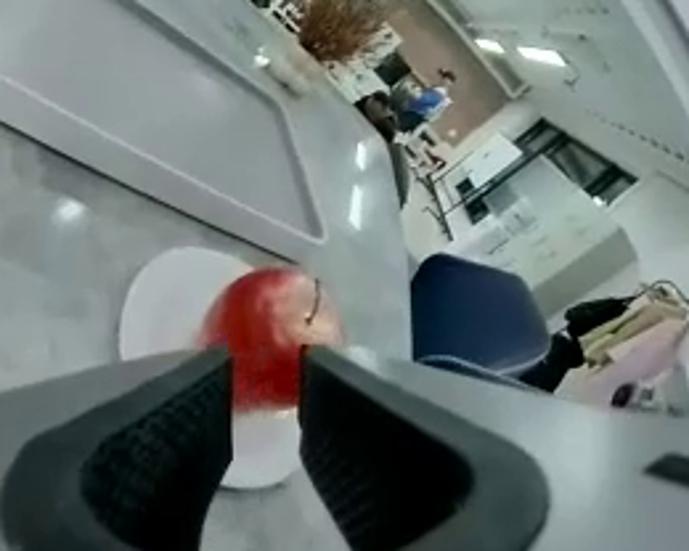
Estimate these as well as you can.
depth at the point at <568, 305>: 3.866 meters.
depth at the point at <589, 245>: 3.600 meters.
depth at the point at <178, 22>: 0.464 meters.
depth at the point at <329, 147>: 0.676 meters.
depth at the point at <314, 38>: 0.618 meters.
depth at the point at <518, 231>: 4.485 meters.
